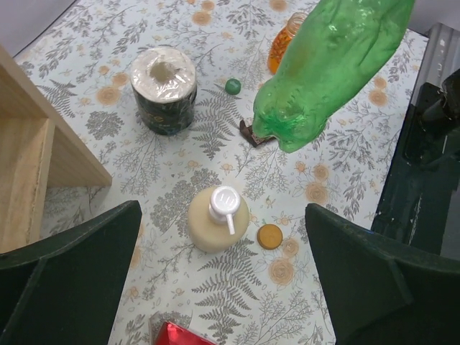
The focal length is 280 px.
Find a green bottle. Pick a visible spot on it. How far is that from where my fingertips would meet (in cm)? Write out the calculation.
Where the fingertips would meet: pixel (221, 209), depth ≈ 14.9 cm
Green bottle: pixel (347, 39), depth ≈ 15.8 cm
Forward = object depth - fingertip depth = 15.8 - 14.9 = 0.9 cm
Right of the fingertips ≈ 7.1 cm
Down from the fingertips ≈ -9.5 cm
Distance = sqrt(forward^2 + right^2 + down^2) = sqrt(0.9^2 + 7.1^2 + (-9.5)^2) = 11.9 cm
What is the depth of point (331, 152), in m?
0.520
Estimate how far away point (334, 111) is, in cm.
19.6
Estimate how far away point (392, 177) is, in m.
0.519
